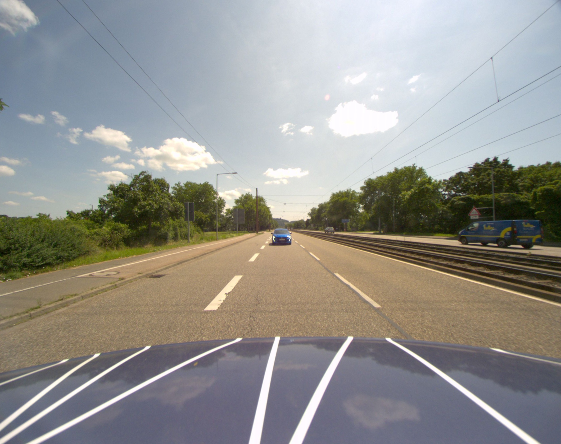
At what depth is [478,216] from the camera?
1037 inches

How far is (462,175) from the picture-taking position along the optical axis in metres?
36.3

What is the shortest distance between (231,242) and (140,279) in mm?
16333

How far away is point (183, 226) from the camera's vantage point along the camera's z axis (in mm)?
23642

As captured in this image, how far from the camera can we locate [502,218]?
26.4 m

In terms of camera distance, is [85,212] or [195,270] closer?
[195,270]

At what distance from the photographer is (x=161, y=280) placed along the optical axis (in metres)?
7.39

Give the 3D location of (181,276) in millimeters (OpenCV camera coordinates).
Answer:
(-3614, 2005, 7769)

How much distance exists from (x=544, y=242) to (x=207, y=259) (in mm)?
19992

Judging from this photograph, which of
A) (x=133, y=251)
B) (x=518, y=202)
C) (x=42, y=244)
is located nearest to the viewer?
(x=42, y=244)

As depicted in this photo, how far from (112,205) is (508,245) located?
26.8m

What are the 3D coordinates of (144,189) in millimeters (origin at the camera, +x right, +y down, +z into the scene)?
(-10096, -2405, 15928)

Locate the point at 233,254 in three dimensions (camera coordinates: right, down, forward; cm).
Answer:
(-301, 211, 1356)

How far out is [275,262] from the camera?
10428mm

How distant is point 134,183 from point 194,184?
165ft

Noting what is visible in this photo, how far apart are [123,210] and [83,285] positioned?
9.57 meters

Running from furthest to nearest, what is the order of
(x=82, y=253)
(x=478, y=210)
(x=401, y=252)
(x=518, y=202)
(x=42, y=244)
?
(x=478, y=210) > (x=518, y=202) > (x=401, y=252) > (x=82, y=253) > (x=42, y=244)

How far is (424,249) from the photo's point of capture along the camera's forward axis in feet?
52.3

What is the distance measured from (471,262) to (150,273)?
13310 mm

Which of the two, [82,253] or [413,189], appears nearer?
[82,253]

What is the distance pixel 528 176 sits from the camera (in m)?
32.9

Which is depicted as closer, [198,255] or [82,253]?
[82,253]

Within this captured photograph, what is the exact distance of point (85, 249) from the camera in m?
9.34
